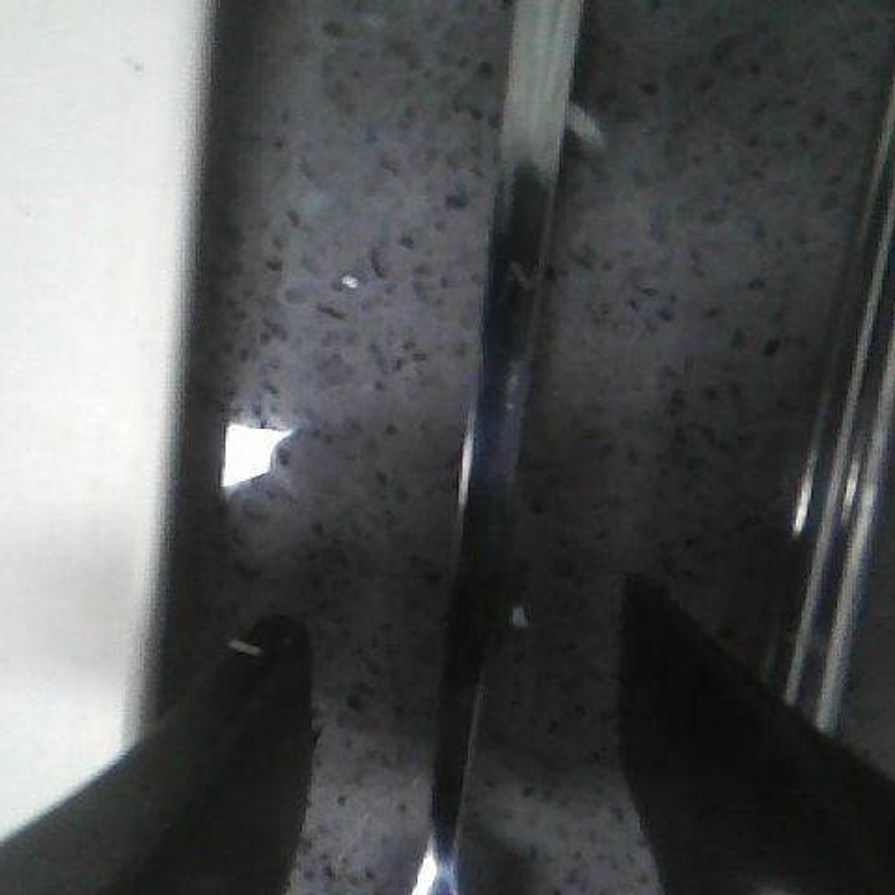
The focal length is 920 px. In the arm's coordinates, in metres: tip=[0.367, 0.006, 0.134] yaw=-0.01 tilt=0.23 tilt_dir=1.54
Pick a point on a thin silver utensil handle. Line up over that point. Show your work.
Thin silver utensil handle: pixel (496, 427)
Going straight down, the gripper lands at: (474, 628)
Error right in the image ≈ 0.004 m
Error up in the image ≈ 0.029 m
Image right, in the arm's axes = (cos(yaw), sin(yaw)) = (cos(-0.01), sin(-0.01)) = (1.000, -0.010)
Image up, in the arm's axes = (-sin(yaw), cos(yaw)) = (0.010, 1.000)
Move = error right * image right + error up * image up = 0.004 * (1.000, -0.010) + 0.029 * (0.010, 1.000) = (0.004, 0.029) m
New position = tip + move = (0.367, 0.006) + (0.004, 0.029) = (0.371, 0.035) m
Distance to move = sqrt(0.004^2 + 0.029^2) = 0.029 m
Lined up before moving (within 0.02 m)? 0.029 >= 0.02, so no
